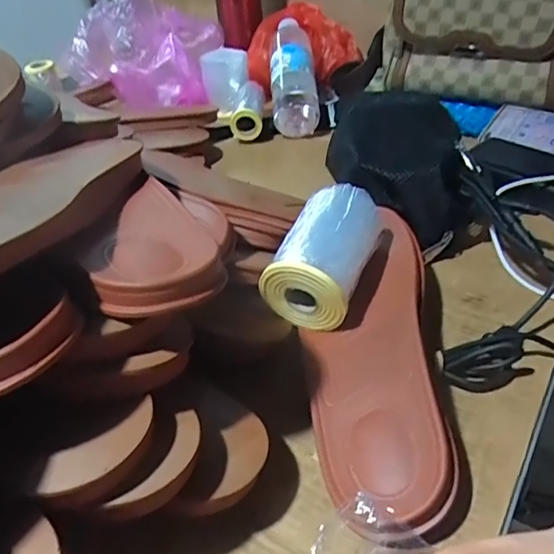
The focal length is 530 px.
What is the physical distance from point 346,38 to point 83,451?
2.536ft

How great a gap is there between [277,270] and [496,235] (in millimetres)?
217

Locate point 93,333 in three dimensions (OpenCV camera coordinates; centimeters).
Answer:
(-9.1, 2.8, 26.4)

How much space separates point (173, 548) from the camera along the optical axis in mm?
305

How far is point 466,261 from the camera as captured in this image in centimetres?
49.2

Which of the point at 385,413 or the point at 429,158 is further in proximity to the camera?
the point at 429,158

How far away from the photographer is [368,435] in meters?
0.33

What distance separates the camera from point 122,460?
0.812 feet

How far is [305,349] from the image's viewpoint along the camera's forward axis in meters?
0.40

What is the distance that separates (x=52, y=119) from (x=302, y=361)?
269 mm

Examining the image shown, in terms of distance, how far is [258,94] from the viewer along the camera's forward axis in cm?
77.4

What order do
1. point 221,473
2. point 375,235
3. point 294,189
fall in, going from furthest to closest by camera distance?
point 294,189
point 375,235
point 221,473

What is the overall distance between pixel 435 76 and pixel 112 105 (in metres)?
0.45

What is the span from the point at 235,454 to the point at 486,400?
18.5 centimetres

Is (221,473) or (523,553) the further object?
(221,473)

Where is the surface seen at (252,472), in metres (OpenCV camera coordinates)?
(-0.014, 0.109, 0.297)

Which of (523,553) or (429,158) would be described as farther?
(429,158)

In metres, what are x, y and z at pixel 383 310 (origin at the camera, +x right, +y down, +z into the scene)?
(0.080, 0.025, 0.399)

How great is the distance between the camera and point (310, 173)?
70.0cm

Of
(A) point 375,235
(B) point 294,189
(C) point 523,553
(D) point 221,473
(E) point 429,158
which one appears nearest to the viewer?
(C) point 523,553

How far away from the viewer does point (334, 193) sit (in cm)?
42.5

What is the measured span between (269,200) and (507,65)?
371 mm

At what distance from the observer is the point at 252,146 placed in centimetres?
74.4
